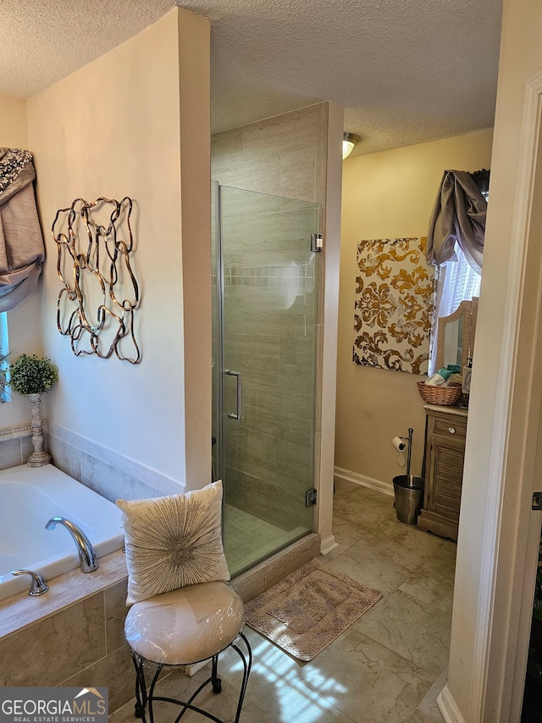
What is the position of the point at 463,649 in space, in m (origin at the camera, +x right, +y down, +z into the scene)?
(0.70, 1.04, 1.72)

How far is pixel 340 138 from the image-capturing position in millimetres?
2633

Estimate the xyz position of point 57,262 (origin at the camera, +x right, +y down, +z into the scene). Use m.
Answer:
(-1.17, -0.54, 2.61)

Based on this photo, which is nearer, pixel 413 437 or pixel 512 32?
pixel 512 32

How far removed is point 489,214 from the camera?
5.17ft

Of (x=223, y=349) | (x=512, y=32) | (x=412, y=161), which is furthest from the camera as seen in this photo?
(x=412, y=161)

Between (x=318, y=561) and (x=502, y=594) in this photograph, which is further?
(x=318, y=561)

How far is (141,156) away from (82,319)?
0.91 m

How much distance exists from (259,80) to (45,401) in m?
2.16

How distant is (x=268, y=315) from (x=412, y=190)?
153 centimetres

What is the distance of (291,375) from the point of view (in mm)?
2771

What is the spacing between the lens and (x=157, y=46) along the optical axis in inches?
71.7

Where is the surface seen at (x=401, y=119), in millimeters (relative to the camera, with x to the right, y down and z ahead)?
(774, -1428, 2818)

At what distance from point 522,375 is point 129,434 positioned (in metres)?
1.68

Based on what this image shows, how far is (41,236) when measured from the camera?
106 inches

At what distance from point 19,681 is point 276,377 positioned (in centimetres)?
176

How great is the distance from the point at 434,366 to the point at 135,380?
83.2 inches

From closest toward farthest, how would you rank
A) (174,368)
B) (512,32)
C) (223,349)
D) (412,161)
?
(512,32) → (174,368) → (223,349) → (412,161)

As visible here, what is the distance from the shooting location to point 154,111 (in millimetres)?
1865

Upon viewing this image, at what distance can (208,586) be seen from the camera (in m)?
1.73

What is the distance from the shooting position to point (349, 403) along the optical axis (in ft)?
12.8

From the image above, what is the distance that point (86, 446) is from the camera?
8.39ft
